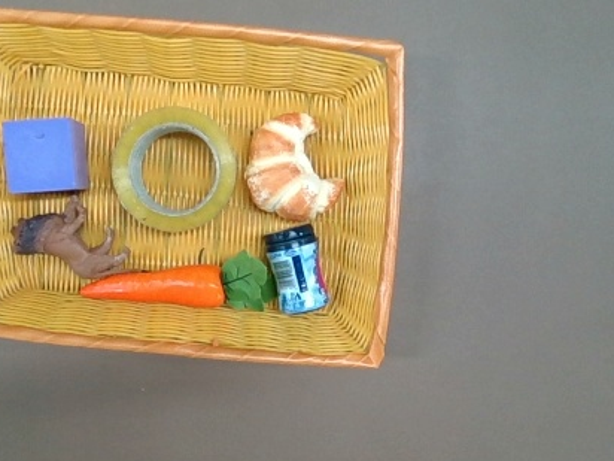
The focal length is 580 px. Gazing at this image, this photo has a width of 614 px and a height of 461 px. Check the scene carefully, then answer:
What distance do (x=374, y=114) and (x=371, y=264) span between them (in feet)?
0.443

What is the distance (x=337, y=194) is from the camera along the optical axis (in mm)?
546

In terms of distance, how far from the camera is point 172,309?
0.541 m

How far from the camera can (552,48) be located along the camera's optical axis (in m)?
0.589

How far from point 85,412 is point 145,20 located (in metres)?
0.377

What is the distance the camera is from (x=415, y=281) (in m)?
0.584

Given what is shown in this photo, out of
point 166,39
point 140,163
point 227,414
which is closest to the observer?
point 166,39

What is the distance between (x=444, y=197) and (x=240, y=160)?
20.2 cm

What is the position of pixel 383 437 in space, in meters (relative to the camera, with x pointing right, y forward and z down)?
(0.078, 0.588, 0.213)

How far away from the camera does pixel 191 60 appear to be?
52.3cm

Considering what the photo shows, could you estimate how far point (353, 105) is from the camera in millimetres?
554

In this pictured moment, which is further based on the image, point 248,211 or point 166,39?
point 248,211

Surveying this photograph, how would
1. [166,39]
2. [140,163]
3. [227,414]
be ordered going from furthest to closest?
[227,414]
[140,163]
[166,39]

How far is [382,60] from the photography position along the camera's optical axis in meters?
0.521

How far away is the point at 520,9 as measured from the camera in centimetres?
58.4

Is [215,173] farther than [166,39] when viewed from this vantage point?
Yes

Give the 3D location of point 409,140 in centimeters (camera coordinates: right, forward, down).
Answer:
(9.7, 57.9, -8.5)

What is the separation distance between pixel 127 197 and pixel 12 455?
11.77 inches

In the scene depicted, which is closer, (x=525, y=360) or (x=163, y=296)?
(x=163, y=296)

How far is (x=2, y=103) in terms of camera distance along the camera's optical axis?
1.697ft

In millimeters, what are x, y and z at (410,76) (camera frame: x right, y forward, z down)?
(97, 576, -145)

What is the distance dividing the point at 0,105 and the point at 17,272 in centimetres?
15.8

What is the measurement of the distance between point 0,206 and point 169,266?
0.168 meters
